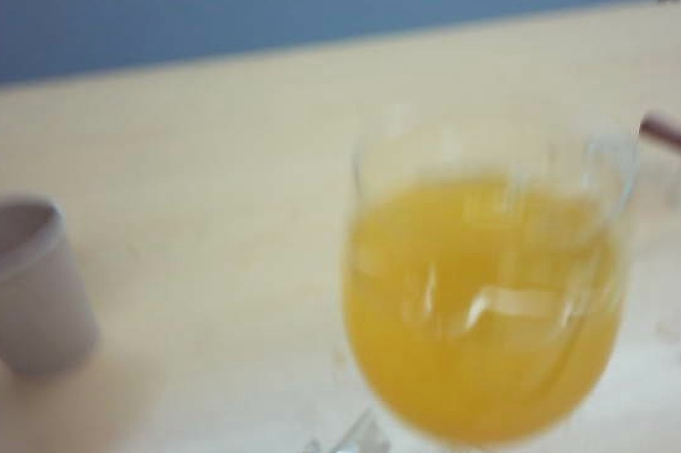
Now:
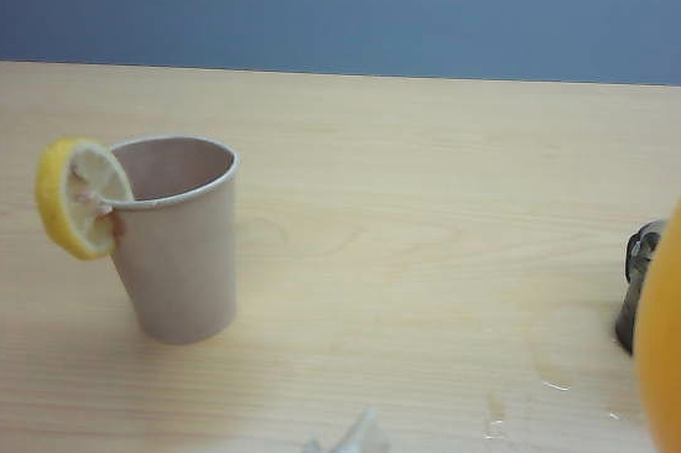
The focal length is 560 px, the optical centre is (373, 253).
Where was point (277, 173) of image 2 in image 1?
[115, 189]
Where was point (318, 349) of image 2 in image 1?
[181, 352]
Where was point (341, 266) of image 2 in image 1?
[190, 271]
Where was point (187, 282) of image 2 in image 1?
[44, 328]
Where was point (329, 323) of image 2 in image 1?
[187, 326]
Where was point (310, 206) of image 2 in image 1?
[152, 216]
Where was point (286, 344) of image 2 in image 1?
[151, 355]
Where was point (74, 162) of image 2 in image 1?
out of view
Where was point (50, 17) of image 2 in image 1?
out of view
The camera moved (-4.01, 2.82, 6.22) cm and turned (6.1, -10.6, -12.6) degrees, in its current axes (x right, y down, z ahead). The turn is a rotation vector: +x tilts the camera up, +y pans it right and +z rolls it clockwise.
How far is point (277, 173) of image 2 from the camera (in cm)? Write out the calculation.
In image 1: (115, 189)
Lens distortion: small
Corrected for the turn = (115, 189) rotated by (-6.1, 10.6, 12.6) degrees = (245, 211)
Parallax in y = 211 - 173 = 38 px
Pixels from centre = 211 - 253 = -42 px
Depth = (focal length · move down - pixels from centre · move ahead) / parallax = (560 · 2.82 - (-42) · 6.22) / 38 = (1579.2 - (-261.24)) / 38 = 1840.44 / 38 = 48.4 cm
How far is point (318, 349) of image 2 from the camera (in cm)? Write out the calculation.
In image 1: (181, 352)
Lens distortion: small
Corrected for the turn = (181, 352) rotated by (-6.1, 10.6, 12.6) degrees = (265, 376)
Parallax in x = 265 - 318 = -53 px
Pixels from centre = 265 - 373 = -108 px
Depth = (focal length · move right - pixels from centre · move ahead) / parallax = (560 · (-4.01) - (-108) · 6.22) / (-53) = (-2245.6 - (-671.76)) / (-53) = -1573.84 / (-53) = 29.7 cm
